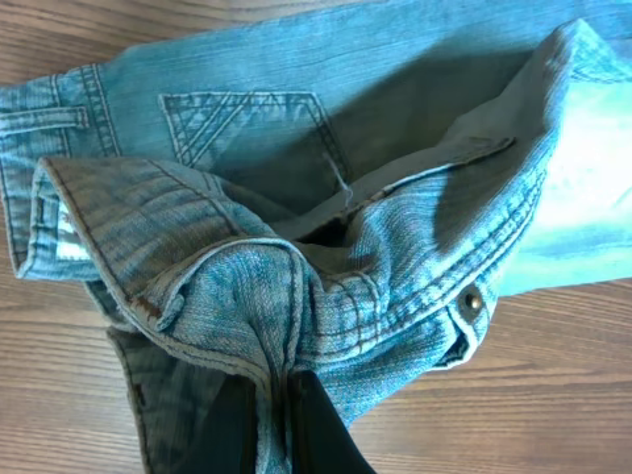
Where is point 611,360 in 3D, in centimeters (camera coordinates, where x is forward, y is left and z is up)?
(43.9, -28.8, -12.0)

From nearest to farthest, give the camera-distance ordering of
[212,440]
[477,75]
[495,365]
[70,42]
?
[212,440] < [70,42] < [477,75] < [495,365]

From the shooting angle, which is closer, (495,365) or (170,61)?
(170,61)

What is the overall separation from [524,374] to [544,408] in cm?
5.2

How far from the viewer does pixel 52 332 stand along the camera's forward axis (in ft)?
1.070

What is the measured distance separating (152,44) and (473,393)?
40.8cm

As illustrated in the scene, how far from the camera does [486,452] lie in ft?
1.478

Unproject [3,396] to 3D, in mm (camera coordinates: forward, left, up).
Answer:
(336, 263, -135)

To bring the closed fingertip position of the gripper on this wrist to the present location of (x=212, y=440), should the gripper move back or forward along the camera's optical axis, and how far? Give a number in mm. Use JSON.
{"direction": "back", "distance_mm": 33}

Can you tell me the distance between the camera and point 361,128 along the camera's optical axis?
30.1 cm

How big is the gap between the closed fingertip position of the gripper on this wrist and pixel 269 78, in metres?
0.238

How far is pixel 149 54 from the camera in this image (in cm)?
27.1

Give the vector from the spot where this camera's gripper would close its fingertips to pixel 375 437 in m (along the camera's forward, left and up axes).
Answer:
(0.328, -0.067, -0.162)

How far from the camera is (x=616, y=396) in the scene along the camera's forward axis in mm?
457

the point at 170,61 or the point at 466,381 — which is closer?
the point at 170,61

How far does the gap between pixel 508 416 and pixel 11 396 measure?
1.516 feet

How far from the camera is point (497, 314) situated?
39.8 centimetres

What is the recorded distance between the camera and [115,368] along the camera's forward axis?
0.346 meters

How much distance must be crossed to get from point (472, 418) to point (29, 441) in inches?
16.24

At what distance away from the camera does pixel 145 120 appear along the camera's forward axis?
27.2 cm

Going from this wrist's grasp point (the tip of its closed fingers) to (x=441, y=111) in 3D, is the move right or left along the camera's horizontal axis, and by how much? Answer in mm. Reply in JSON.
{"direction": "right", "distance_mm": 96}

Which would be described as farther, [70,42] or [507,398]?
[507,398]

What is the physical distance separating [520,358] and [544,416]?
8.1 cm

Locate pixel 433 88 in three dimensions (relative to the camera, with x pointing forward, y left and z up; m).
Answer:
(0.304, -0.081, 0.103)

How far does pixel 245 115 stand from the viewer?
286mm

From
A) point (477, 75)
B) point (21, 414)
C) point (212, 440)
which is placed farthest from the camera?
point (21, 414)

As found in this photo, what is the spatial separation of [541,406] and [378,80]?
0.361 meters
